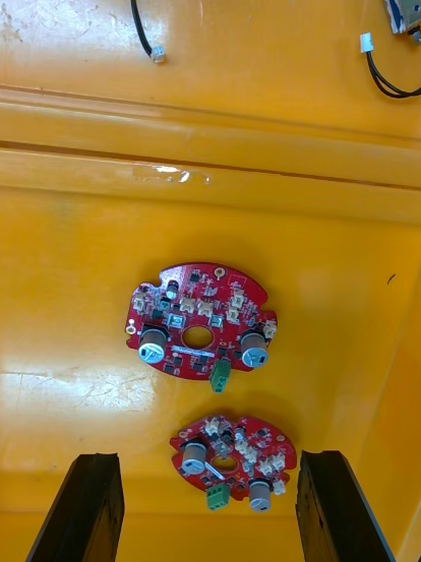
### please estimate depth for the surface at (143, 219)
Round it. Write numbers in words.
Twenty-three centimetres

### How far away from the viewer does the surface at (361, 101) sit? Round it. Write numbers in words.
Twenty-one centimetres

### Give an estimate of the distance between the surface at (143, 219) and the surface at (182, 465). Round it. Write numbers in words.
Seventeen centimetres

